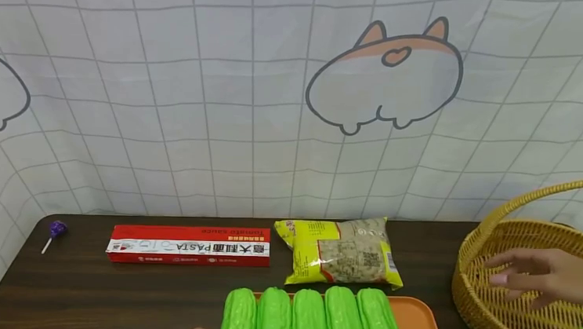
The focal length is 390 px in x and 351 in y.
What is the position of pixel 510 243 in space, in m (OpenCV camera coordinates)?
(0.362, 0.147, 0.687)

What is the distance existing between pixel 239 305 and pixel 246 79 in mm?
349

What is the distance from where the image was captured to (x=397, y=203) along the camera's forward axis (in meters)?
0.745

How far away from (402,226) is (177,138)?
19.88 inches

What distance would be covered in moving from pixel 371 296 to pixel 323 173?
227mm

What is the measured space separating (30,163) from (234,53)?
1.390 feet

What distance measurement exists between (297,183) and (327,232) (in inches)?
4.17

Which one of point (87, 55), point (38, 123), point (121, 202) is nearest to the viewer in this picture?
point (87, 55)

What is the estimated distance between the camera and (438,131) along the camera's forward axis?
24.91 inches

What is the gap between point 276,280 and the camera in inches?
27.11

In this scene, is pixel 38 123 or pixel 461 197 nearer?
pixel 38 123

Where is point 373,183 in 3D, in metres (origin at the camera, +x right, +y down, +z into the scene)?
(0.141, 0.038, 0.698)

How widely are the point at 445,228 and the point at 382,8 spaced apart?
0.502 meters

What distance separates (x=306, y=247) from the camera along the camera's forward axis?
24.85 inches

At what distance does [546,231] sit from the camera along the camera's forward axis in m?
0.666

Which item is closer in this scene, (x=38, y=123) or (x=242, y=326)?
(x=242, y=326)

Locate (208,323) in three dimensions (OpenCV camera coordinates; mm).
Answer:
(-132, 279, 590)

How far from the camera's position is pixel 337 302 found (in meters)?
0.551

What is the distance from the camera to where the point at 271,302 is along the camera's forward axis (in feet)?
1.802

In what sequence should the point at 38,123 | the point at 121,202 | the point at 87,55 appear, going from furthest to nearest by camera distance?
the point at 121,202 → the point at 38,123 → the point at 87,55

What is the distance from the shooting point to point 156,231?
66.0cm

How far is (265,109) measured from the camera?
570 mm
